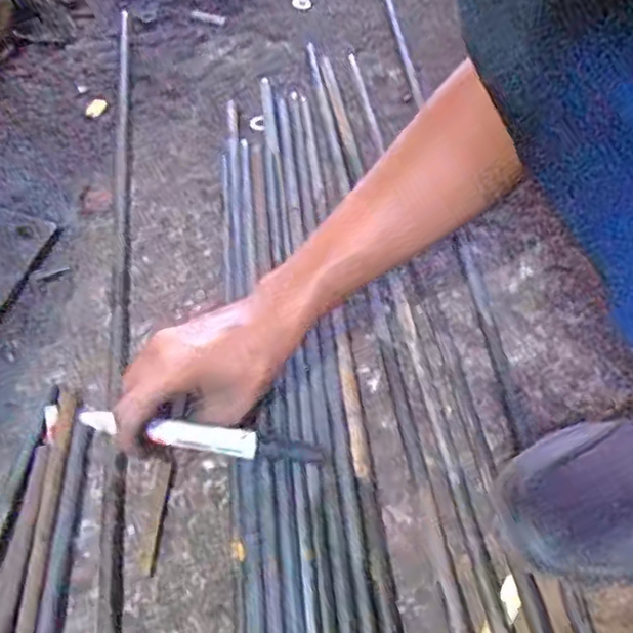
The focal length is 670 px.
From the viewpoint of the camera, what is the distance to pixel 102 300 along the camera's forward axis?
54.4 centimetres

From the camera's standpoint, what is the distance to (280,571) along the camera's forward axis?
1.351 ft

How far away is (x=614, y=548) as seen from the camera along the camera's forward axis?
398mm

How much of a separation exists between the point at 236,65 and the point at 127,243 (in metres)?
0.269

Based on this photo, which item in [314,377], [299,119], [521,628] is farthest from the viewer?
[299,119]

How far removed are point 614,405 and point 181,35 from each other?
0.586 meters

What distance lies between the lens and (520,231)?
1.981 feet

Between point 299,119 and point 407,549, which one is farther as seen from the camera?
point 299,119

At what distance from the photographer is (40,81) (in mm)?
691

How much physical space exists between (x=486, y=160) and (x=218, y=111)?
0.347 metres

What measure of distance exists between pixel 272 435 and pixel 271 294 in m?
0.096

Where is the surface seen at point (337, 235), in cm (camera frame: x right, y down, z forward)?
(1.4, -5.4, 44.2)

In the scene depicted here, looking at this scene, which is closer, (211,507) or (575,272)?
(211,507)

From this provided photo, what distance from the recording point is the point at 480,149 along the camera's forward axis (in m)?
0.432

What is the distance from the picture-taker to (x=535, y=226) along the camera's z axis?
0.606 metres

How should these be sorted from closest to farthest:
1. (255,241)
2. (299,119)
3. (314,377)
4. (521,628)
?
(521,628) → (314,377) → (255,241) → (299,119)

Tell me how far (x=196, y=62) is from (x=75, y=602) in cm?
55.0

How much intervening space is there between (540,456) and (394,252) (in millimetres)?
163

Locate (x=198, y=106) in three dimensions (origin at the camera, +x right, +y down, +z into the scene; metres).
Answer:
(-0.124, -0.221, 0.691)

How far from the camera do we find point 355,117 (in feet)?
2.253

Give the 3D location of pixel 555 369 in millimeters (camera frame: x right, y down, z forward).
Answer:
(184, 41, 528)

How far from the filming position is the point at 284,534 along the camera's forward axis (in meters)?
0.424

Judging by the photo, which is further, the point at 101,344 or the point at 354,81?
the point at 354,81
